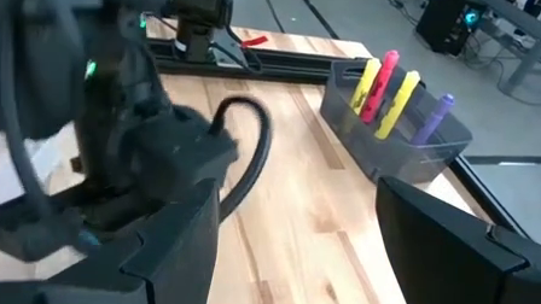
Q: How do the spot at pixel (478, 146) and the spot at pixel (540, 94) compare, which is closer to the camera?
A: the spot at pixel (478, 146)
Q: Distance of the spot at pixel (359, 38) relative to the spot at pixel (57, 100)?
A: around 326 cm
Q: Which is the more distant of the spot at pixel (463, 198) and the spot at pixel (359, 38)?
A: the spot at pixel (359, 38)
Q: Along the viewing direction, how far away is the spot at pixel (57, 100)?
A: around 17 cm
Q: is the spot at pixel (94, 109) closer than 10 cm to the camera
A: no
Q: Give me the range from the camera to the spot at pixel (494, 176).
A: around 221 cm
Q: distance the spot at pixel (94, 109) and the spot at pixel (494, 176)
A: around 241 cm
